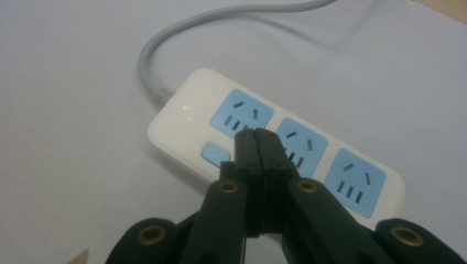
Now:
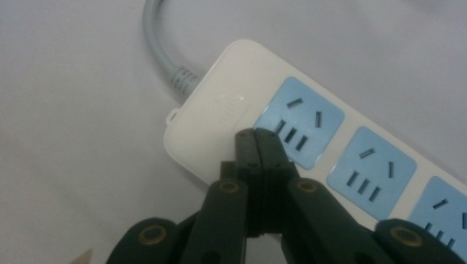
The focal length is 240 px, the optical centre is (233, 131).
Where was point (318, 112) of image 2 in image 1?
[255, 110]
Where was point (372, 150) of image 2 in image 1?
[295, 132]
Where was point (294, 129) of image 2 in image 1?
[238, 121]
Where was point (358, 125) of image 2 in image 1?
[283, 117]
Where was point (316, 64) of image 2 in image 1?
[261, 87]
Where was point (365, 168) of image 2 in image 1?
[290, 145]
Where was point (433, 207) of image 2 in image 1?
[343, 170]
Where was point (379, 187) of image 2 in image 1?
[302, 157]
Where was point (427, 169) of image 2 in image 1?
[336, 144]
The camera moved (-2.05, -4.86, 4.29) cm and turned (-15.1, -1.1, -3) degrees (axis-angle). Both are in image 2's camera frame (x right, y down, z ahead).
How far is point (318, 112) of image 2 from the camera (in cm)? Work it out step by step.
In image 1: (255, 110)
Lens distortion: small
Without the rotation = (255, 110) rotated by (15.1, 1.1, 3) degrees = (264, 45)
Disparity in y = 45 - 112 = -67 px
Pixels from centre = 45 - 131 = -86 px
Depth = (focal length × move down - pixels from centre × move ahead) / disparity = (240 × (-4.86) - (-86) × 4.29) / (-67) = (-1166.4 - (-368.94)) / (-67) = -797.46 / (-67) = 11.9 cm
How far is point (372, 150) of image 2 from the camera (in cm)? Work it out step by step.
In image 1: (295, 132)
Lens distortion: small
Without the rotation = (295, 132) rotated by (15.1, 1.1, 3) degrees = (304, 71)
Disparity in y = 71 - 150 = -79 px
Pixels from centre = 71 - 131 = -60 px
Depth = (focal length × move down - pixels from centre × move ahead) / disparity = (240 × (-4.86) - (-60) × 4.29) / (-79) = (-1166.4 - (-257.4)) / (-79) = -909 / (-79) = 11.5 cm
